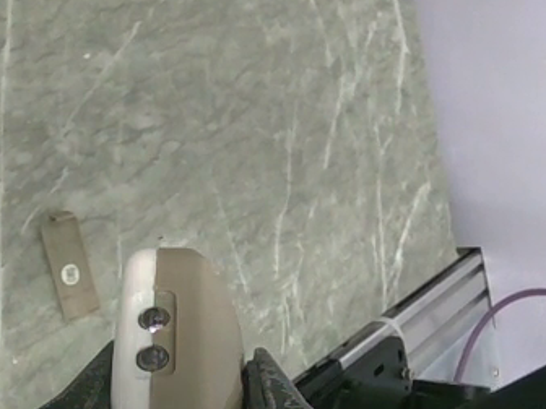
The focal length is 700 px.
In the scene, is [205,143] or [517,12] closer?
[205,143]

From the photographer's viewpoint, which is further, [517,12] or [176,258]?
[517,12]

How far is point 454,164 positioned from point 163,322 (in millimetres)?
664

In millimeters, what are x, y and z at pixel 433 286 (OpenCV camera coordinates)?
(153, 80, 681)

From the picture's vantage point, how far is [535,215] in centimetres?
70.6

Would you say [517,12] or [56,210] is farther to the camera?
[517,12]

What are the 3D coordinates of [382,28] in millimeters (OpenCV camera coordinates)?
(95, -153, 641)

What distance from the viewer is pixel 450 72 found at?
716 millimetres

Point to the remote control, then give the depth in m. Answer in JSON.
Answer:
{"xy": [176, 317], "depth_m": 0.113}

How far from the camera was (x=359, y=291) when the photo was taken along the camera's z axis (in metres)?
0.589

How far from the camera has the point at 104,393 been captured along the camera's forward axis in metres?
0.108

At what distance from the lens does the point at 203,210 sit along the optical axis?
45.7 cm

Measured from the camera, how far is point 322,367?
54.1 centimetres

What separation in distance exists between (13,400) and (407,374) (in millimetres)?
373

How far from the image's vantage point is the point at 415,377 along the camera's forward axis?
64.5 centimetres

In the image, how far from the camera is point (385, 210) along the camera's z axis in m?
0.626

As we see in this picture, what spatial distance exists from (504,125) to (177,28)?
14.85 inches

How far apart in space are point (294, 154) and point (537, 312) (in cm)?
35.9
